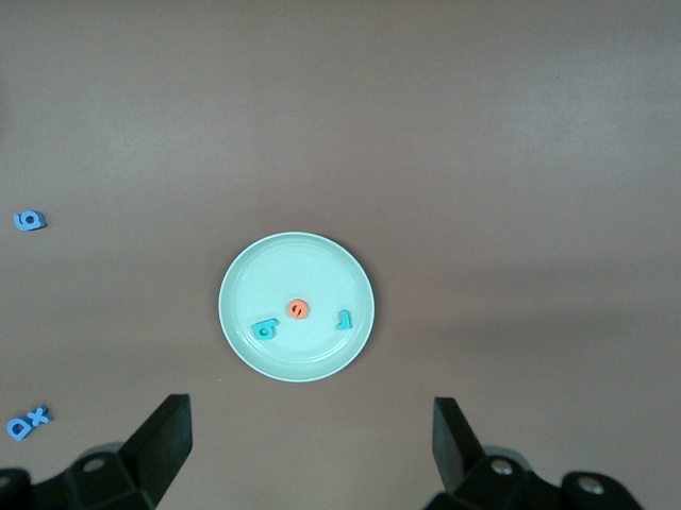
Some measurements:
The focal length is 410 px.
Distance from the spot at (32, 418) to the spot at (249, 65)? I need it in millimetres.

570 millimetres

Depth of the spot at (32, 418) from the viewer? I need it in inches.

22.7 inches

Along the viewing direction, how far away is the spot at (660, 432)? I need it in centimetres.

56.5 centimetres

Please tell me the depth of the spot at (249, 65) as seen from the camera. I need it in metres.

0.501 metres

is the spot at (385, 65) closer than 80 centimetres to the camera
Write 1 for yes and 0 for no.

1

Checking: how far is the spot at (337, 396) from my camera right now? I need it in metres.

0.569 metres

